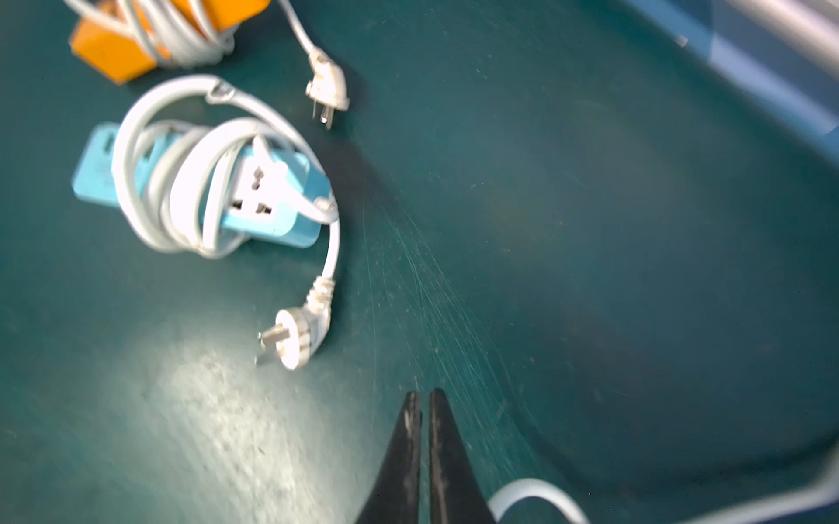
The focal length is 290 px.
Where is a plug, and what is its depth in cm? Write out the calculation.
Pixel: (327, 86)
Edges: (306, 91), (345, 83)
Span in the image = sqrt((345 - 306)^2 + (91 - 83)^2) = 40 px
Real span ≈ 3.3 cm
Distance = focal length * real span / span in the image = 290 * 3.3 / 40 = 23.9 cm
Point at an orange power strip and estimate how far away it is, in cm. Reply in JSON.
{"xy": [112, 53], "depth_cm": 24.8}
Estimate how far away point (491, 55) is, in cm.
29.3
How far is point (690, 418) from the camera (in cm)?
20.6
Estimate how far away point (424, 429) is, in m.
0.199
